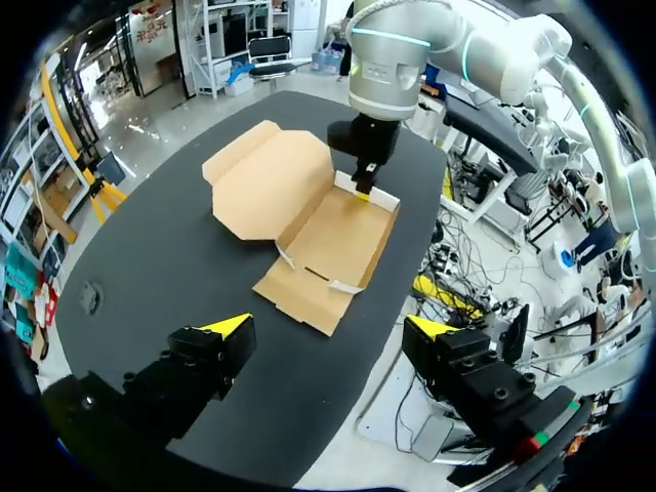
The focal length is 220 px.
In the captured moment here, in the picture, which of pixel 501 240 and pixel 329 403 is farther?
pixel 501 240

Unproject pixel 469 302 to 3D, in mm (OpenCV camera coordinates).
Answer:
(889, 397, 1125)

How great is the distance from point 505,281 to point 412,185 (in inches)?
59.02

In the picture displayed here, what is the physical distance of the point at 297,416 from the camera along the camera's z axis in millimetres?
230

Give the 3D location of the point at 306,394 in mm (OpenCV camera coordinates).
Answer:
(-32, 219, 251)

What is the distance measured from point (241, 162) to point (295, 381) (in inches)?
14.06

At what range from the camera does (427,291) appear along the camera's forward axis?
1.134 m

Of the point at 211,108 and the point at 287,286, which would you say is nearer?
the point at 287,286

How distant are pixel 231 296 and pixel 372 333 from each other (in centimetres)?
22.9

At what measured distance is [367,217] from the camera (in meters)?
0.414

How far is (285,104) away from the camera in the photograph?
647 mm

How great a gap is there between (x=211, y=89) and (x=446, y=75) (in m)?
3.977

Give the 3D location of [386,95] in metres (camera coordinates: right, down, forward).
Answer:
(0.070, -0.176, 0.215)

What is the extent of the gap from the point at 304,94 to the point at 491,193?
137.7 cm

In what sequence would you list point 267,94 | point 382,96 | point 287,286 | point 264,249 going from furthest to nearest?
point 267,94
point 264,249
point 287,286
point 382,96

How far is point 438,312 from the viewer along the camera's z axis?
1.008m

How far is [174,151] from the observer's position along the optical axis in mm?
1597

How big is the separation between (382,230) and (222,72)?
3136mm

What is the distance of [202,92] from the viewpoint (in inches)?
87.30

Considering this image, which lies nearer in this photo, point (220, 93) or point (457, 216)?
point (457, 216)

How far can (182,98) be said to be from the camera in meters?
2.240

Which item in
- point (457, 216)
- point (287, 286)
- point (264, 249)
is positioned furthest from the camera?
point (457, 216)

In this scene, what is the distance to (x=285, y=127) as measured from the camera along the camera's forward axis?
558 millimetres
